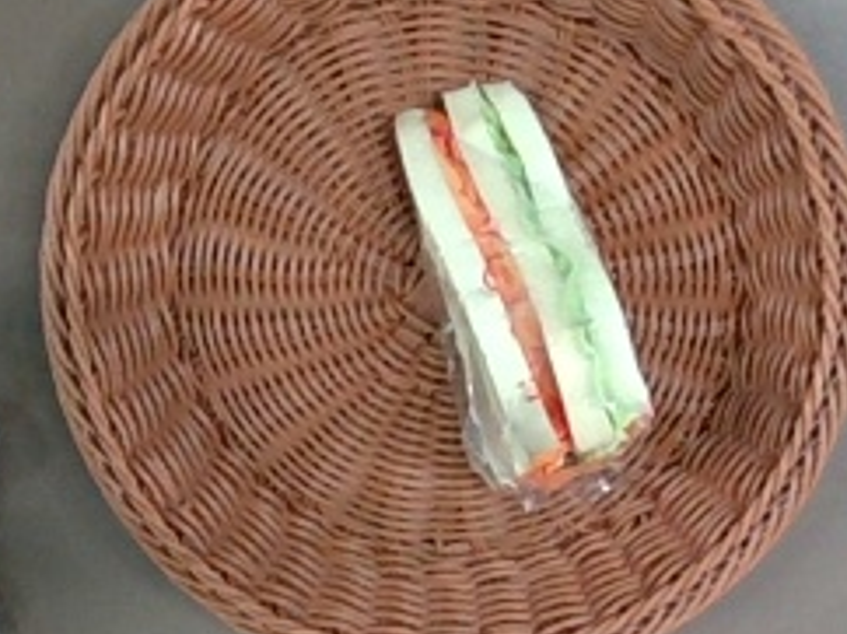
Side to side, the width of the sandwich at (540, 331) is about five centimetres.
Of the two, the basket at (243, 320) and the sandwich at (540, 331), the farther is the basket.
